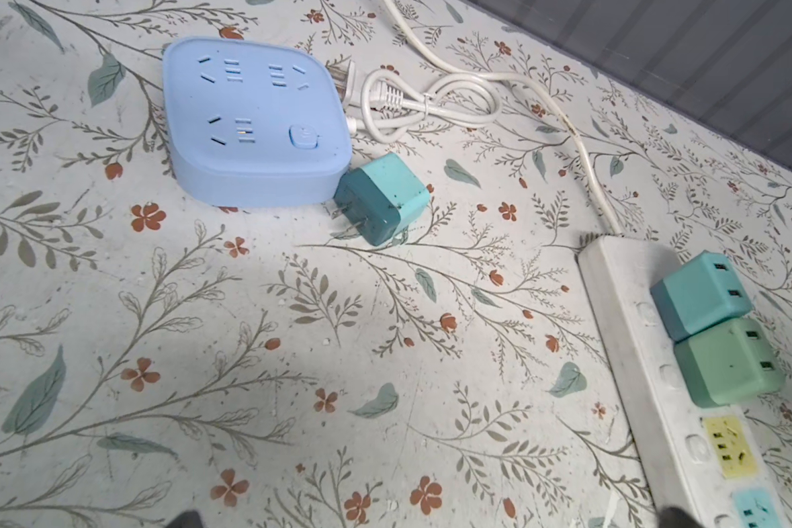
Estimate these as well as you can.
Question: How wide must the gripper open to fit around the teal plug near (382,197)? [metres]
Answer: 0.049 m

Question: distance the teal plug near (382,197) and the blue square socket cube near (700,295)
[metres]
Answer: 0.209 m

